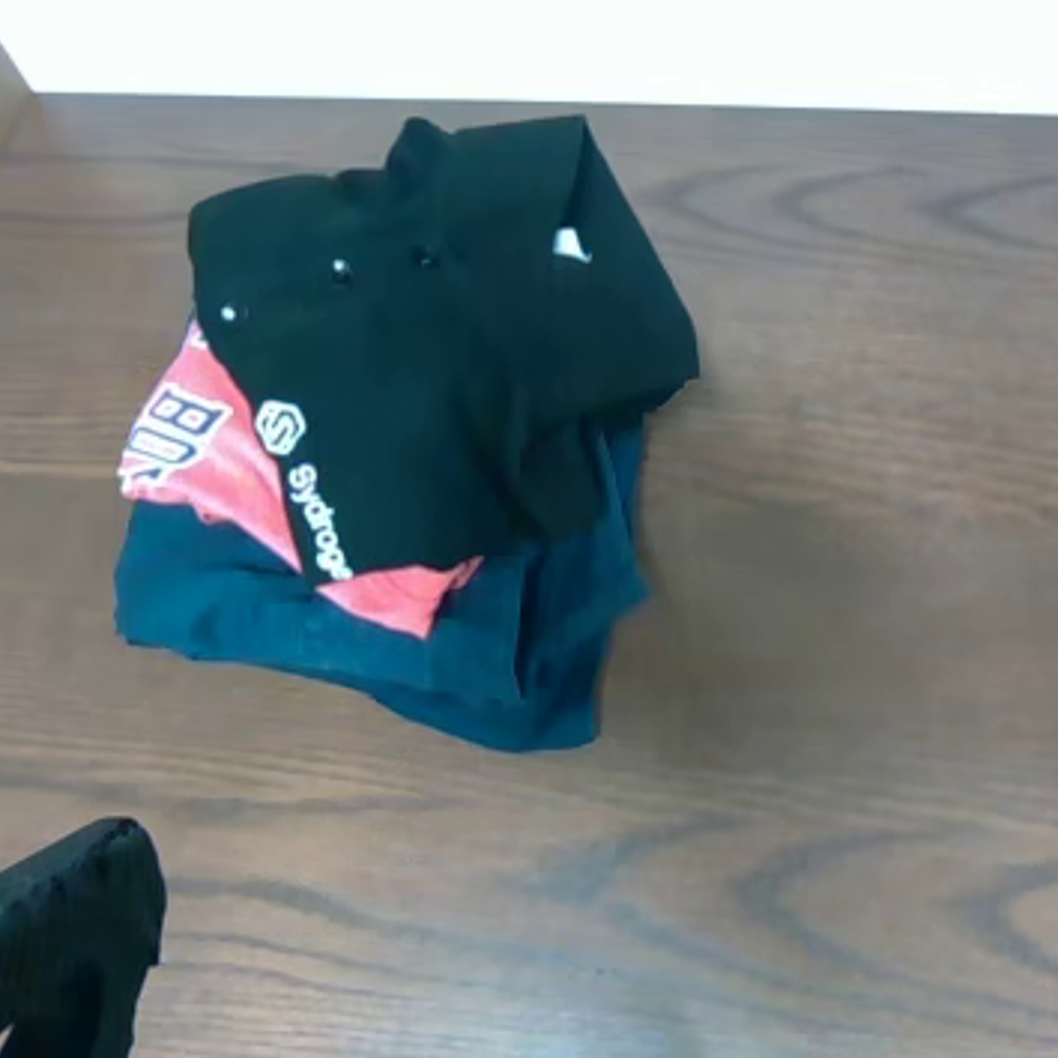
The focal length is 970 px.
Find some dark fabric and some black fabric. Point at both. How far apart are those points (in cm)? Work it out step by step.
Dark fabric: at (500, 679), depth ≈ 45.3 cm
Black fabric: at (458, 351), depth ≈ 43.3 cm
Offset in the image plane ≈ 15.0 cm
Depth offset = 45.3 - 43.3 = 2.0 cm
Straight-line distance = √(offset in the image plane² + depth offset²) = √(15.0² + 2.0²) = 15.1 cm
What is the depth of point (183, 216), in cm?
71.1
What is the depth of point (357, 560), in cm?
43.5
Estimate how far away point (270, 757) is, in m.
0.526
